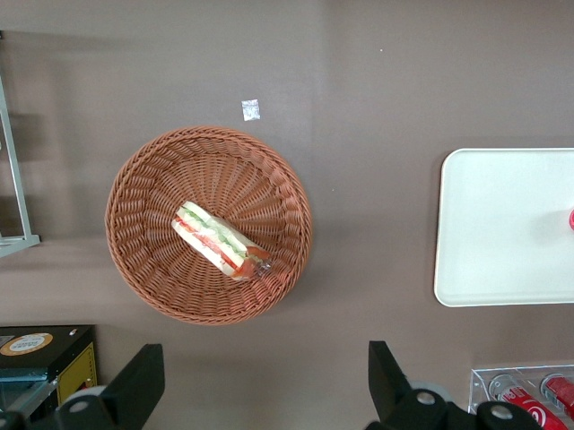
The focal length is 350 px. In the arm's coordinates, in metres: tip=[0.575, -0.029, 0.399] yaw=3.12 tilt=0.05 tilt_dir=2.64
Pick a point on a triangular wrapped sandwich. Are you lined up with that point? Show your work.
Triangular wrapped sandwich: at (220, 240)
Spot straight below the gripper: (270, 207)
Offset right in the image ≈ -0.066 m
Offset up in the image ≈ -0.030 m
Image right, in the arm's axes = (cos(yaw), sin(yaw)) = (cos(3.12), sin(3.12)) = (-1.000, 0.022)
Image up, in the arm's axes = (-sin(yaw), cos(yaw)) = (-0.022, -1.000)
Move = offset right × image right + offset up × image up = -0.066 × (-1.000, 0.022) + (-0.030) × (-0.022, -1.000) = (0.067, 0.029) m
New position = tip + move = (0.575, -0.029) + (0.067, 0.029) = (0.642, 0.000) m
Distance to move = √(0.067² + 0.029²) = 0.073 m
Lined up (within 0.02 m)? 0.073 ≥ 0.02, so no
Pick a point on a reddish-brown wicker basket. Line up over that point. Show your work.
Reddish-brown wicker basket: at (143, 193)
Spot straight below the gripper: (270, 207)
Offset right in the image ≈ -0.191 m
Offset up in the image ≈ 0.026 m
Image right, in the arm's axes = (cos(yaw), sin(yaw)) = (cos(3.12), sin(3.12)) = (-1.000, 0.022)
Image up, in the arm's axes = (-sin(yaw), cos(yaw)) = (-0.022, -1.000)
Move = offset right × image right + offset up × image up = -0.191 × (-1.000, 0.022) + 0.026 × (-0.022, -1.000) = (0.190, -0.030) m
New position = tip + move = (0.575, -0.029) + (0.190, -0.030) = (0.765, -0.059) m
Distance to move = √(0.190² + (-0.030)²) = 0.192 m
Lined up before the move (within 0.02 m)? 0.192 ≥ 0.02, so no
